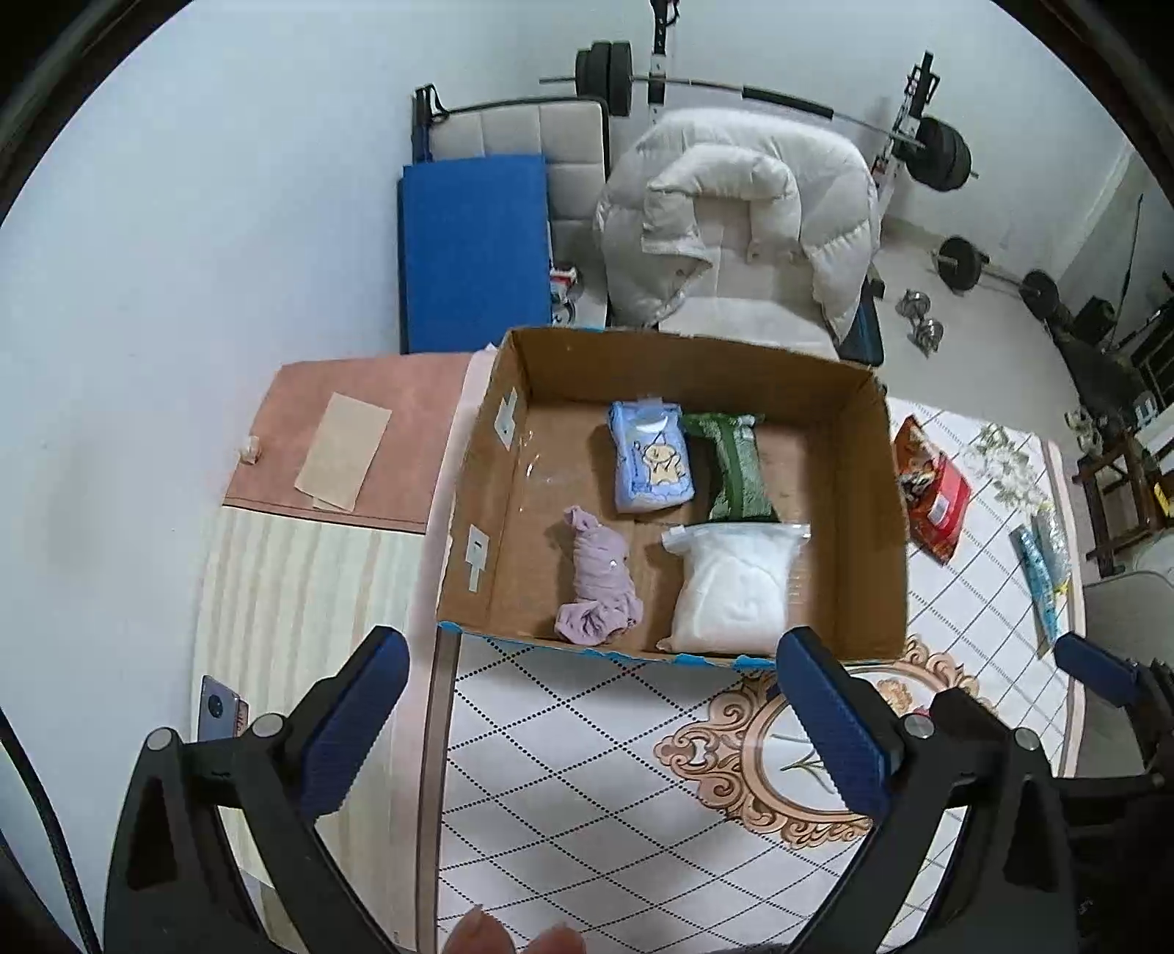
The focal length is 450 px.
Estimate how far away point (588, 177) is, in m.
0.74
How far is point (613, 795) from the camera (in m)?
0.32
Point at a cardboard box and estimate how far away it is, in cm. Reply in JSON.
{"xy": [540, 455], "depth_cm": 42.7}
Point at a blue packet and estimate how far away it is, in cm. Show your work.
Location: (654, 478)
Endpoints: (647, 400), (655, 509)
Size in the image = sqrt((655 - 647)**2 + (509 - 400)**2) = 109 px
Physical size ~ 9.9 cm
Distance = focal length * physical size / size in the image = 450 * 9.9 / 109 = 40.9 cm
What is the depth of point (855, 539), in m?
0.35
